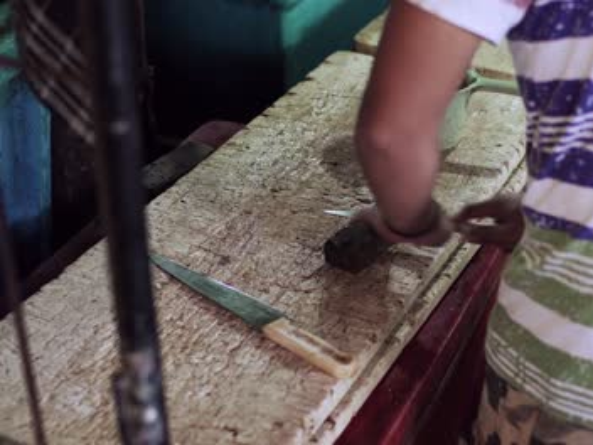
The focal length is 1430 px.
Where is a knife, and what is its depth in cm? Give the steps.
Position in the image: (263, 319)
Edge pixels: (150, 255), (354, 373)
Span in the image = sqrt((354 - 150)**2 + (373 - 255)**2) = 236 px
True span ~ 28.0 cm
Distance from the camera = focal length * true span / span in the image = 1430 * 28.0 / 236 = 169.7 cm
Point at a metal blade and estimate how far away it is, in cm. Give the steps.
Position in the image: (221, 294)
Edge pixels: (150, 257), (273, 321)
Span in the image = sqrt((273 - 150)**2 + (321 - 257)**2) = 139 px
True span ~ 17.0 cm
Distance from the camera = focal length * true span / span in the image = 1430 * 17.0 / 139 = 174.9 cm
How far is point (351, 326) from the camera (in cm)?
174.0
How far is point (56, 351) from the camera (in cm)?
167.2
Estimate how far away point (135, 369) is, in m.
1.160
